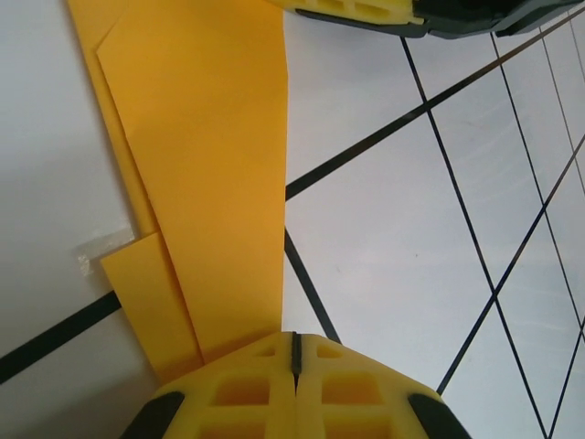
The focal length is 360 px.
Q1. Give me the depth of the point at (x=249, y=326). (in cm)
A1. I'd say 9.1 centimetres.

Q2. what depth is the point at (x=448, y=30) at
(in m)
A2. Roughly 0.093 metres.

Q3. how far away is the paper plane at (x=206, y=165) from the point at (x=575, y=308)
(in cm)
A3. My estimate is 29.3 centimetres.

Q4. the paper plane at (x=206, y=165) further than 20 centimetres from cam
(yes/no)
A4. No

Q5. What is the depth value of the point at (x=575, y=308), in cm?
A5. About 25.8 centimetres from the camera.

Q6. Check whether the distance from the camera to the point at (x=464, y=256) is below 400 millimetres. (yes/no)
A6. Yes

